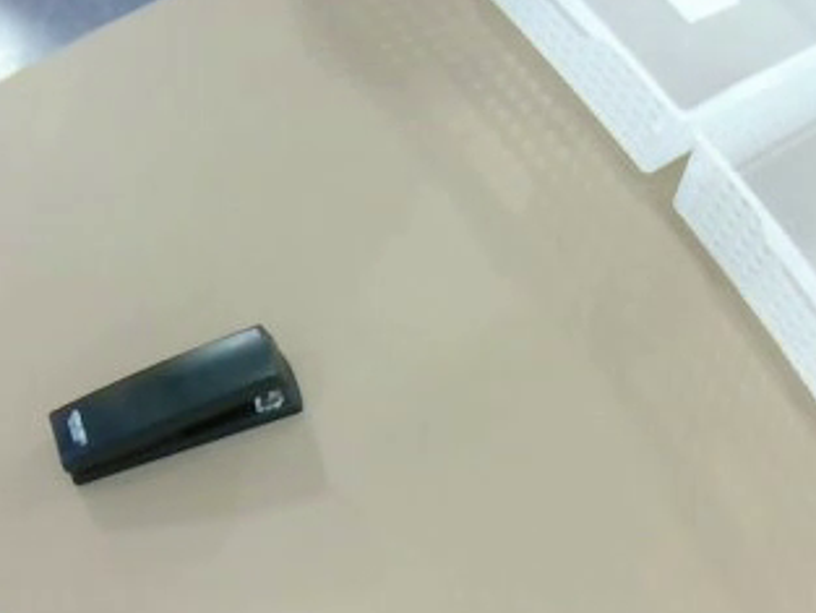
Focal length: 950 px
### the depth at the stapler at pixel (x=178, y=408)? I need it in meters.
0.430 meters

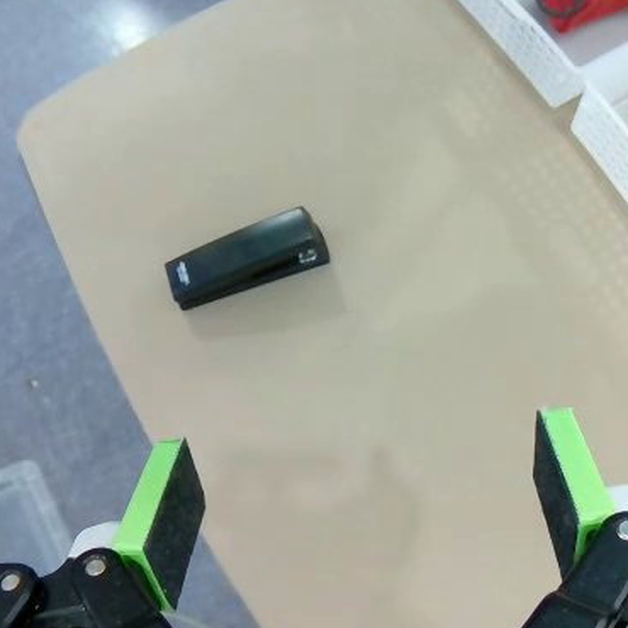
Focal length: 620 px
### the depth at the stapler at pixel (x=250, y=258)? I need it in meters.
0.430 meters

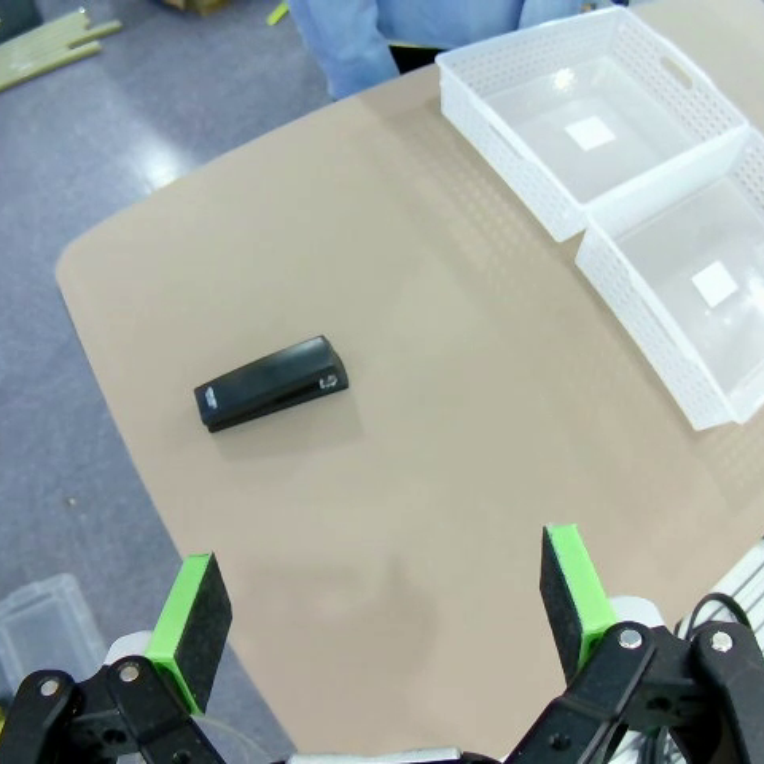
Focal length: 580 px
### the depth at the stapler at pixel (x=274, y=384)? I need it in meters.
0.430 meters

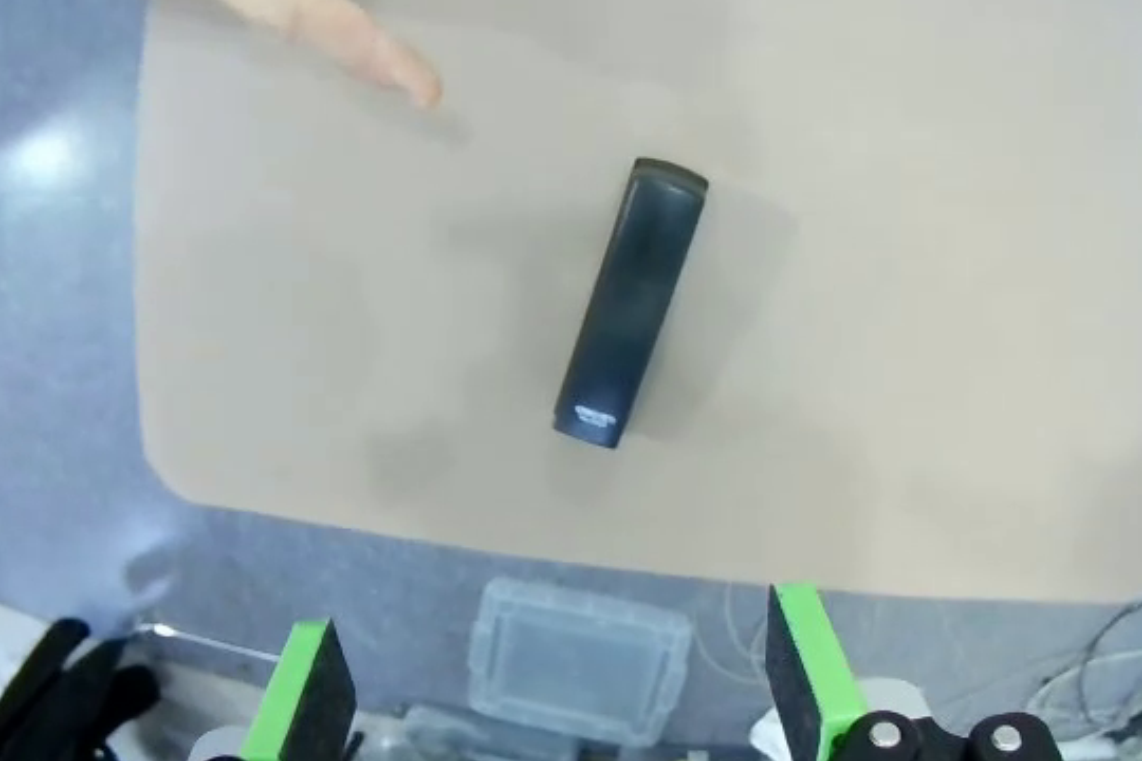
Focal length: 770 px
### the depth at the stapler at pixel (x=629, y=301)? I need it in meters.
0.287 meters

